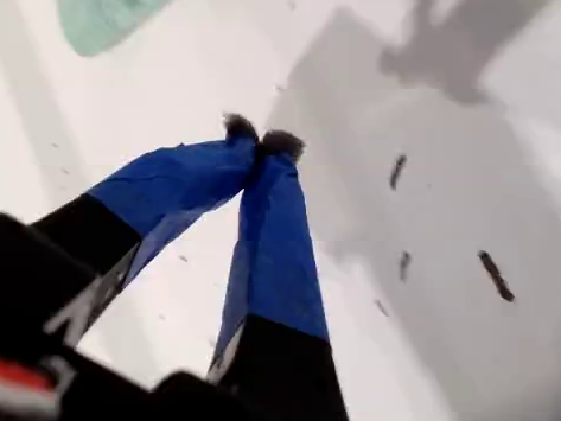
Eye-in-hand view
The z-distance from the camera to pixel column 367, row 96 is two hundred eight millimetres.
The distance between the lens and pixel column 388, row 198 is two hundred twelve millimetres.
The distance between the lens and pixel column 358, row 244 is two hundred twenty-four millimetres.
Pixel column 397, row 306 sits two hundred twenty-one millimetres from the camera.
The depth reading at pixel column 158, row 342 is three hundred twenty-two millimetres.
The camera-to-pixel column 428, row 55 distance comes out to one hundred ninety-two millimetres.
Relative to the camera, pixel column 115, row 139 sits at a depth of three hundred five millimetres.
